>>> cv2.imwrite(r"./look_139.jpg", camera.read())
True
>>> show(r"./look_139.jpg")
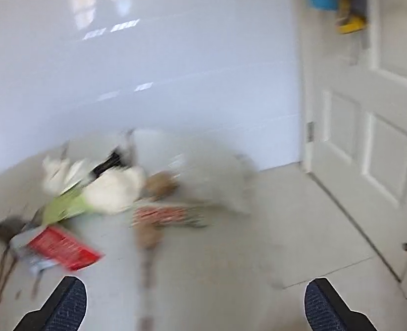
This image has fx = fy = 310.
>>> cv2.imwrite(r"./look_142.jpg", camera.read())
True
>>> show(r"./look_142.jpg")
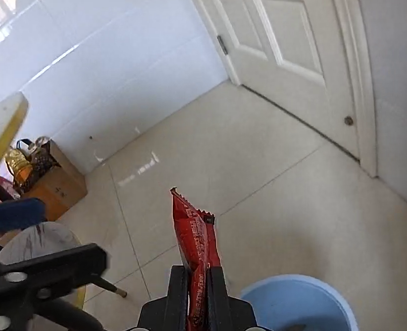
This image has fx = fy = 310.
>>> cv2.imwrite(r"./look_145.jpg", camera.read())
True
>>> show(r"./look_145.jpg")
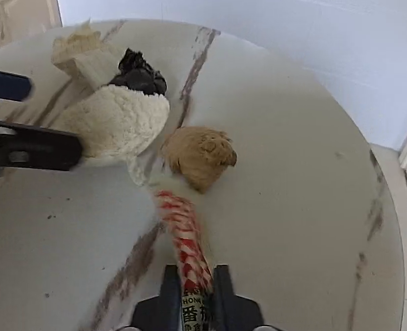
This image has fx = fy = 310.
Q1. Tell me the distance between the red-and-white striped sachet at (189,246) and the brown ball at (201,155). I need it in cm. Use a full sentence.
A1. A string stretched from the red-and-white striped sachet at (189,246) to the brown ball at (201,155) would measure 5 cm.

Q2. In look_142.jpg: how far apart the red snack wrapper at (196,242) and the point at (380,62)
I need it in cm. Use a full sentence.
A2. The Euclidean distance from the red snack wrapper at (196,242) to the point at (380,62) measures 65 cm.

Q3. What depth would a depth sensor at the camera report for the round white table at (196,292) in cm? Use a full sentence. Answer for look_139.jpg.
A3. The depth at the round white table at (196,292) is 23 cm.

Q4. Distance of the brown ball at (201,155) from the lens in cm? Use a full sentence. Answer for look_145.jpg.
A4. The brown ball at (201,155) has a depth from the camera of 16 cm.

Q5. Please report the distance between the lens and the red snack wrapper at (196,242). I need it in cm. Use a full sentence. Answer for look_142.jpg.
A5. Along the camera's viewing axis, the red snack wrapper at (196,242) is 12 cm out.

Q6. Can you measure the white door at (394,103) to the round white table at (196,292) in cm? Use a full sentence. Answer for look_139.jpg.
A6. From the white door at (394,103) to the round white table at (196,292) it is 91 cm.

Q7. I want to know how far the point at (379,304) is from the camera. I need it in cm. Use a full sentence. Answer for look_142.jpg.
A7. The range from the camera to the point at (379,304) is 60 cm.

